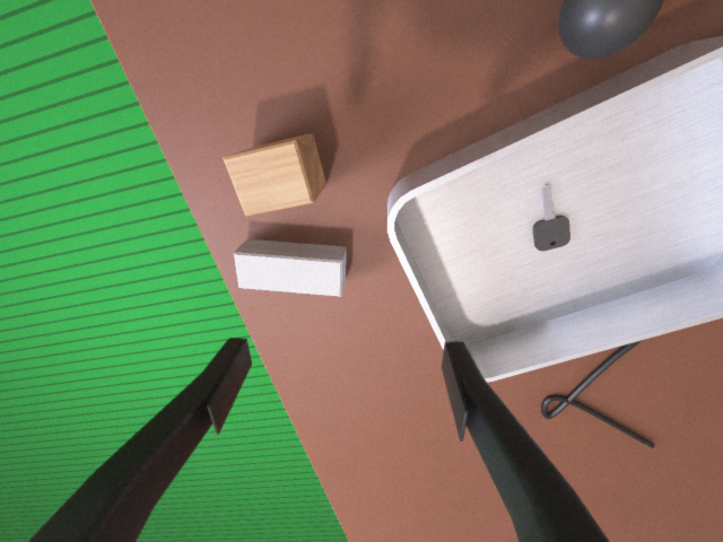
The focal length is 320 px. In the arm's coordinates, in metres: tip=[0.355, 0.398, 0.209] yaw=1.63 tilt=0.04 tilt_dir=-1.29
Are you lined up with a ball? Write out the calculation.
Ball: at (604, 25)
Spot straight below the gripper: (367, 223)
Gap right in the image ≈ 0.114 m
Gap up in the image ≈ 0.113 m
Image right, in the arm's axes = (cos(yaw), sin(yaw)) = (cos(1.63), sin(1.63)) = (-0.059, 0.998)
Image up, in the arm's axes = (-sin(yaw), cos(yaw)) = (-0.998, -0.059)
Move = gap right * image right + gap up * image up = 0.114 * (-0.059, 0.998) + 0.113 * (-0.998, -0.059) = (-0.119, 0.107) m
New position = tip + move = (0.355, 0.398) + (-0.119, 0.107) = (0.236, 0.505) m
Distance to move = sqrt((-0.119)^2 + 0.107^2) = 0.160 m
Lined up (within 0.02 m)? 0.160 >= 0.02, so no
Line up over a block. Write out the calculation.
Block: at (292, 267)
Spot straight below the gripper: (367, 223)
Gap right in the image ≈ -0.053 m
Gap up in the image ≈ -0.024 m
Image right, in the arm's axes = (cos(yaw), sin(yaw)) = (cos(1.63), sin(1.63)) = (-0.059, 0.998)
Image up, in the arm's axes = (-sin(yaw), cos(yaw)) = (-0.998, -0.059)
Move = gap right * image right + gap up * image up = -0.053 * (-0.059, 0.998) + (-0.024) * (-0.998, -0.059) = (0.027, -0.051) m
New position = tip + move = (0.355, 0.398) + (0.027, -0.051) = (0.382, 0.347) m
Distance to move = sqrt(0.027^2 + (-0.051)^2) = 0.058 m
Already lined up (within 0.02 m)? 0.058 >= 0.02, so no
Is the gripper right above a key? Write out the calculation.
Key: at (550, 226)
Spot straight below the gripper: (367, 223)
Gap right in the image ≈ 0.130 m
Gap up in the image ≈ 0.003 m
Image right, in the arm's axes = (cos(yaw), sin(yaw)) = (cos(1.63), sin(1.63)) = (-0.059, 0.998)
Image up, in the arm's axes = (-sin(yaw), cos(yaw)) = (-0.998, -0.059)
Move = gap right * image right + gap up * image up = 0.130 * (-0.059, 0.998) + 0.003 * (-0.998, -0.059) = (-0.011, 0.130) m
New position = tip + move = (0.355, 0.398) + (-0.011, 0.130) = (0.344, 0.528) m
Distance to move = sqrt((-0.011)^2 + 0.130^2) = 0.130 m
Lined up (within 0.02 m)? 0.130 >= 0.02, so no
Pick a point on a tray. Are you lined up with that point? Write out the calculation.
Tray: at (612, 203)
Spot straight below the gripper: (367, 223)
Gap right in the image ≈ 0.169 m
Gap up in the image ≈ 0.019 m
Image right, in the arm's axes = (cos(yaw), sin(yaw)) = (cos(1.63), sin(1.63)) = (-0.059, 0.998)
Image up, in the arm's axes = (-sin(yaw), cos(yaw)) = (-0.998, -0.059)
Move = gap right * image right + gap up * image up = 0.169 * (-0.059, 0.998) + 0.019 * (-0.998, -0.059) = (-0.029, 0.168) m
New position = tip + move = (0.355, 0.398) + (-0.029, 0.168) = (0.326, 0.566) m
Distance to move = sqrt((-0.029)^2 + 0.168^2) = 0.170 m
Lined up (within 0.02 m)? 0.170 >= 0.02, so no
